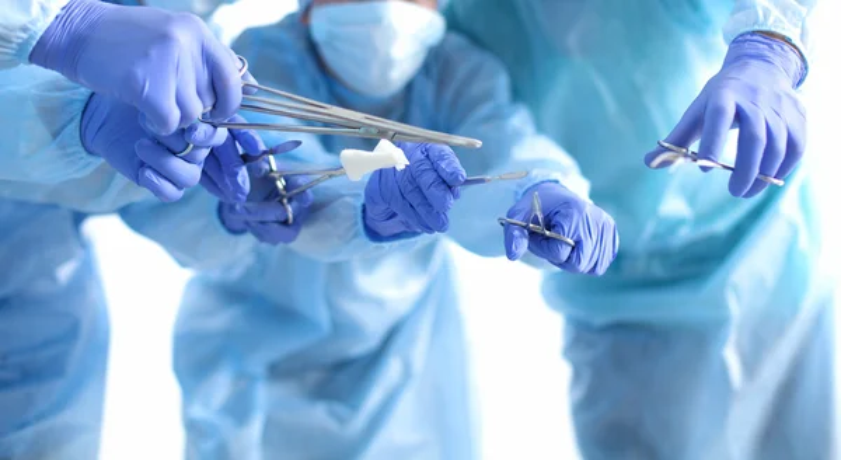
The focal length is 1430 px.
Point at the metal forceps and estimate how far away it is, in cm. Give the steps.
Pixel: (328, 118)
Edge pixels: (199, 118), (480, 146)
Size in the image = √((480 - 199)² + (146 - 118)²) = 282 px
Real size ≈ 25.6 cm
Depth = focal length · real size / size in the image = 1430 · 25.6 / 282 = 129.8 cm
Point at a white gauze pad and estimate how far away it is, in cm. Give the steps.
Pixel: (373, 160)
Edge pixels: (342, 164), (405, 154)
Size in the image = √((405 - 342)² + (164 - 154)²) = 64 px
Real size ≈ 5.7 cm
Depth = focal length · real size / size in the image = 1430 · 5.7 / 64 = 127.4 cm
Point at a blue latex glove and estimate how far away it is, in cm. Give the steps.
Pixel: (749, 111)
Edge pixels: (730, 192), (774, 39)
Size in the image = √((774 - 730)² + (192 - 39)²) = 159 px
Real size ≈ 14.8 cm
Depth = focal length · real size / size in the image = 1430 · 14.8 / 159 = 133.1 cm
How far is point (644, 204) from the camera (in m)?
1.693
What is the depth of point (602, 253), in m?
1.377
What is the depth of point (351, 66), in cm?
160.3
